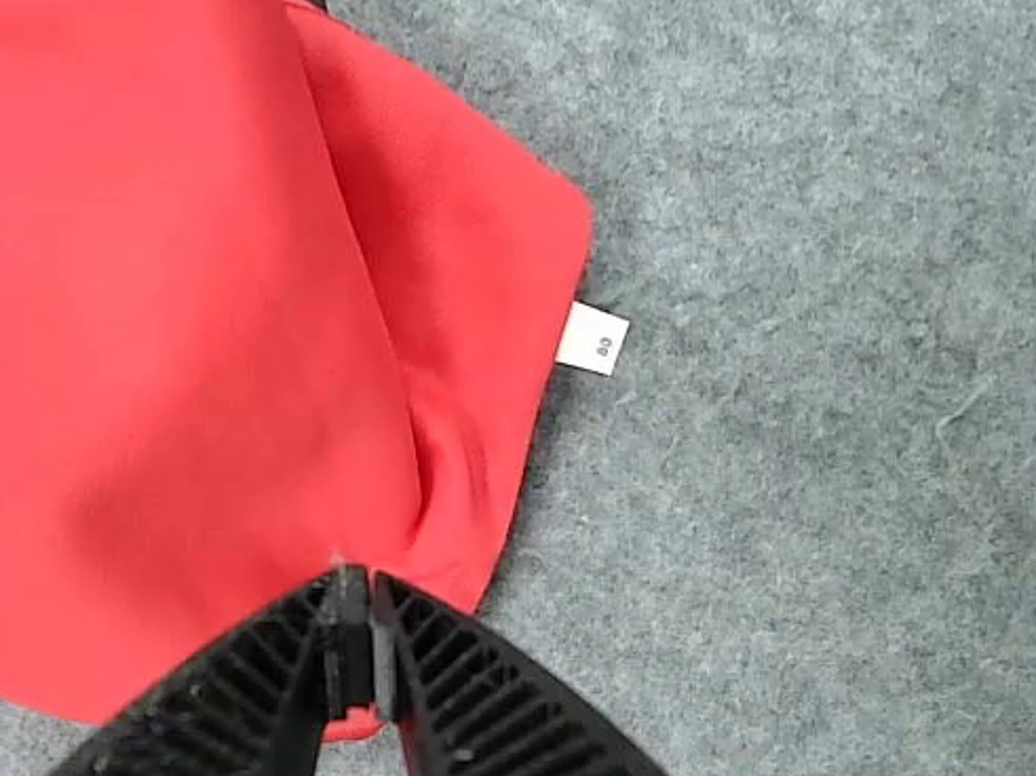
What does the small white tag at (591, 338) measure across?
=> 1.5 cm
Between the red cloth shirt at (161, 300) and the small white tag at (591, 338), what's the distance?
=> 10.8 cm
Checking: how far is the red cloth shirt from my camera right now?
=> 17.7 cm
